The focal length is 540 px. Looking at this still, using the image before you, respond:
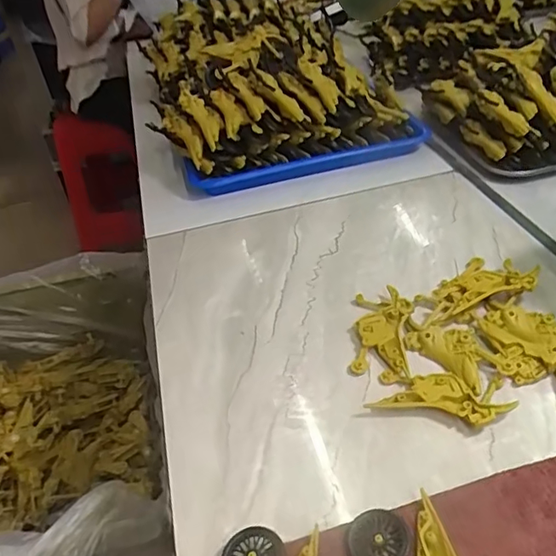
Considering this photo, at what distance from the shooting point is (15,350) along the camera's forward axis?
0.812 meters

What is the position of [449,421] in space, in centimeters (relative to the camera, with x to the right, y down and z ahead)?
(12.5, 10.5, 38.9)

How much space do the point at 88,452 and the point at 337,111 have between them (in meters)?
0.541

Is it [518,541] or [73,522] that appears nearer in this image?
[518,541]

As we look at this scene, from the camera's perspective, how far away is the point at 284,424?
0.406 meters

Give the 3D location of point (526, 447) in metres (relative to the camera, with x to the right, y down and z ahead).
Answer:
(0.173, 0.118, 0.369)

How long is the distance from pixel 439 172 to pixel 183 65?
0.433m

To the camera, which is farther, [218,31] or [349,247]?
[218,31]

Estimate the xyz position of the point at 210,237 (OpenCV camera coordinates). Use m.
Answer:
(-0.078, -0.046, 0.627)

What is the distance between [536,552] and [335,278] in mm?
293

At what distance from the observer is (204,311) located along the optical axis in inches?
20.44

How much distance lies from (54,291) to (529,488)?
64.6 cm

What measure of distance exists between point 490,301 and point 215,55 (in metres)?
0.472

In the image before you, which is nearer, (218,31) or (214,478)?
(214,478)

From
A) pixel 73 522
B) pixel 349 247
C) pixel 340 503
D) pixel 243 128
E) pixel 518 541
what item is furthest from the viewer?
pixel 243 128

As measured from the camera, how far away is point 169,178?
76.2 cm

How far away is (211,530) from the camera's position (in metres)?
0.346

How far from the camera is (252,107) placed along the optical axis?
646 mm

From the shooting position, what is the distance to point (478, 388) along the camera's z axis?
0.402 meters

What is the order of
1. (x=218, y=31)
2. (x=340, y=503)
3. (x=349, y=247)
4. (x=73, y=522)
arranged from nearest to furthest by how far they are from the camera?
1. (x=340, y=503)
2. (x=73, y=522)
3. (x=349, y=247)
4. (x=218, y=31)

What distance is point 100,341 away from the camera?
0.838 m

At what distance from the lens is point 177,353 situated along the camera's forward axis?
0.476m

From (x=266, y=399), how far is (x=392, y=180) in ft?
1.208
